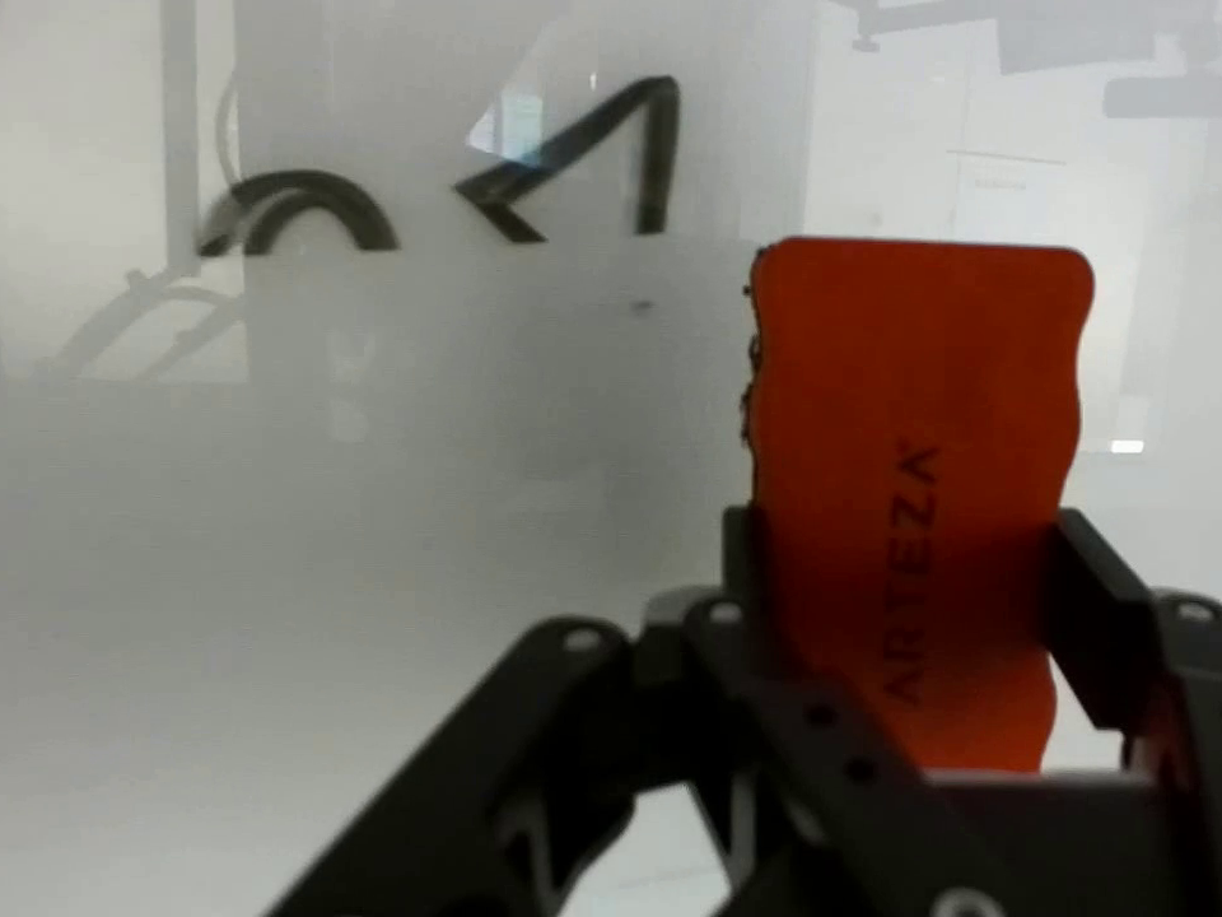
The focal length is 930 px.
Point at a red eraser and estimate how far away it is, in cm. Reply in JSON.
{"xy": [918, 371], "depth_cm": 14.8}
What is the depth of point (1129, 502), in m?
0.280
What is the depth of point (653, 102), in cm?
21.1
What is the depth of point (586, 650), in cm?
11.4
